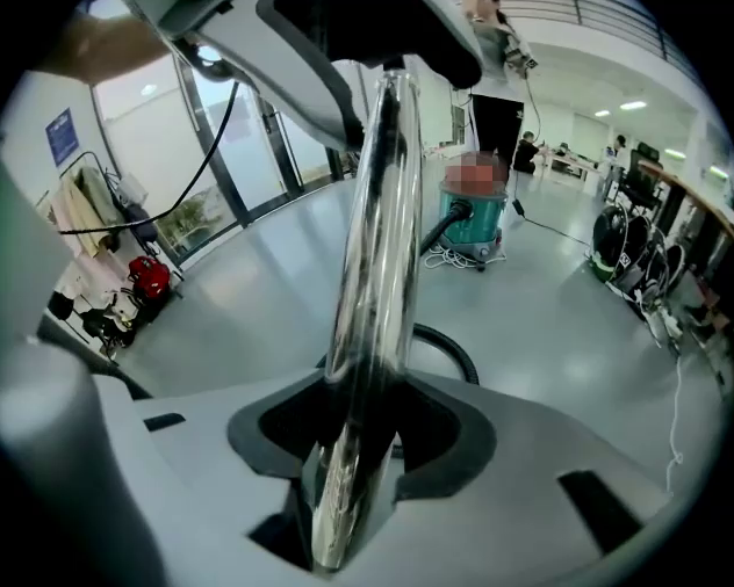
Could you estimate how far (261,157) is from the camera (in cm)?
165.6

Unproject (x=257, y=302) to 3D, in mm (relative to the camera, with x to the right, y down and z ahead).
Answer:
(-604, 53, 872)

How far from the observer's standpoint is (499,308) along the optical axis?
616mm

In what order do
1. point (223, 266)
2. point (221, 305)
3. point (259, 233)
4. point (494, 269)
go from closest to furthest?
point (494, 269), point (221, 305), point (223, 266), point (259, 233)

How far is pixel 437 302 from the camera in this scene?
0.690m

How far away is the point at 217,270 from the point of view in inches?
48.66

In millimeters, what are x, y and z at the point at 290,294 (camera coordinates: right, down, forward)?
(-398, 5, 873)

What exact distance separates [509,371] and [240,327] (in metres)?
1.139

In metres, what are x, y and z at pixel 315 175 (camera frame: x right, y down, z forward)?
(-0.776, -1.780, 2.273)

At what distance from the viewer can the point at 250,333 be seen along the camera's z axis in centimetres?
73.4

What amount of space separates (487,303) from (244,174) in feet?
8.956

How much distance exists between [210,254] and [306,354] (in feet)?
6.317

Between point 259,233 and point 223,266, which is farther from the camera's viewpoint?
point 259,233

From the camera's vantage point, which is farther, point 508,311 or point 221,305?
point 221,305

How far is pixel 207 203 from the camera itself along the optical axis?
1.542 m

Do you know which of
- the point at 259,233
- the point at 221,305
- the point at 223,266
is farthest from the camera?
the point at 259,233

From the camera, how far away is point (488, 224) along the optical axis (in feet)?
2.208

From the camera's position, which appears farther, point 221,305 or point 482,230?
point 221,305

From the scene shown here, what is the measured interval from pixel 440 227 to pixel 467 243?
25.0 centimetres

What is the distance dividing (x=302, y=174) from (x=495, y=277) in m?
2.648

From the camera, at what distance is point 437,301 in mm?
695

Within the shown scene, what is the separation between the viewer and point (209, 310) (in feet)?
2.957

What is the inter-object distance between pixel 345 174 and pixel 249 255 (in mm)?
2173
